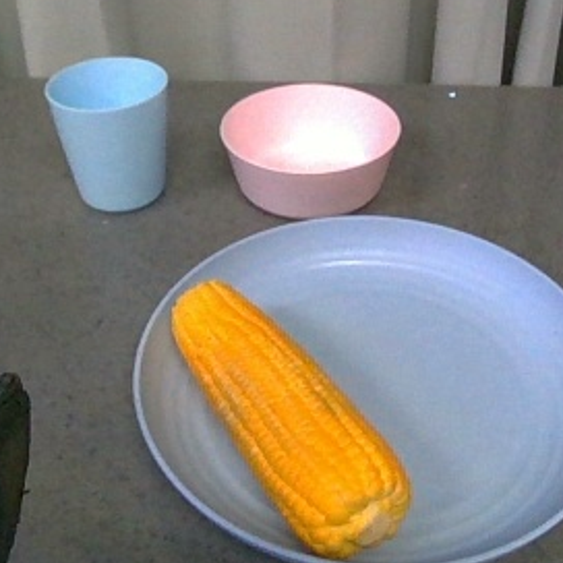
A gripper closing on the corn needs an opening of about 47 mm.
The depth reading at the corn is 315 mm.
